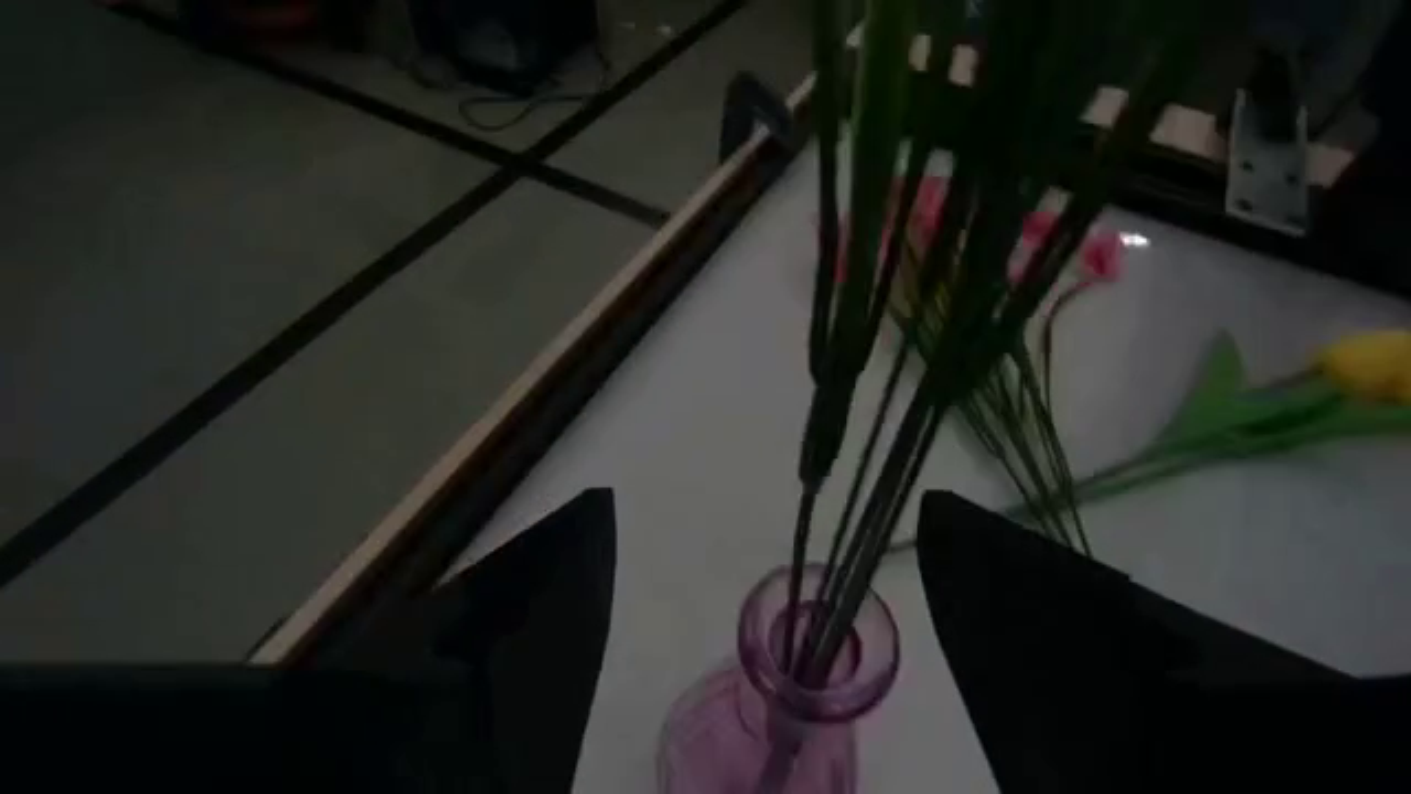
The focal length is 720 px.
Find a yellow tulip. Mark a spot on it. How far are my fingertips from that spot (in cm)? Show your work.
Where the fingertips would meet: at (776, 528), depth ≈ 11.0 cm
Yellow tulip: at (1363, 362), depth ≈ 36.7 cm
Forward = object depth - fingertip depth = 36.7 - 11.0 = 25.7 cm
Right of the fingertips ≈ 33.0 cm
Down from the fingertips ≈ -4.0 cm
Distance = √(forward² + right² + down²) = √(25.7² + 33.0² + (-4.0)²) = 42.0 cm
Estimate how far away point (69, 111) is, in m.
1.96
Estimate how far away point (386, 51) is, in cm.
226.2
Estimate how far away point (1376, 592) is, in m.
0.33
